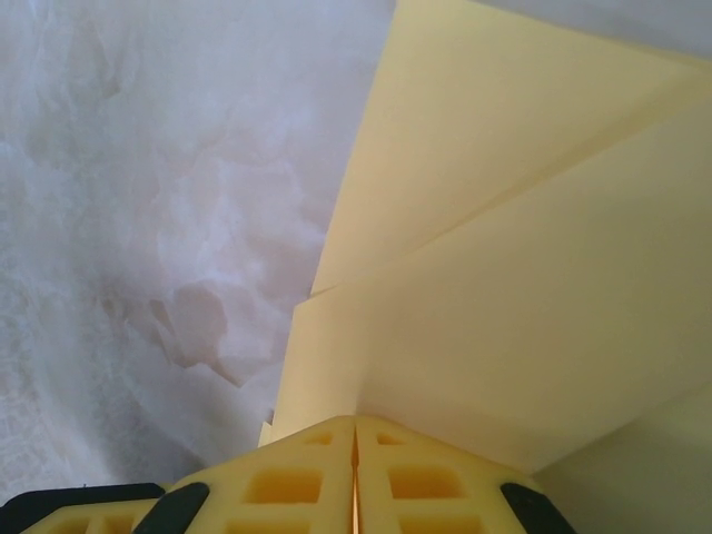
Between the surface at x=454, y=445 and the surface at x=234, y=223, the one that lies farther from the camera is the surface at x=234, y=223.
With the surface at x=285, y=233 set to zero depth, the surface at x=35, y=451 sits at 6 inches.
Ranking the surface at x=167, y=218 and the surface at x=302, y=88 by depth, the farther comes out as the surface at x=167, y=218.
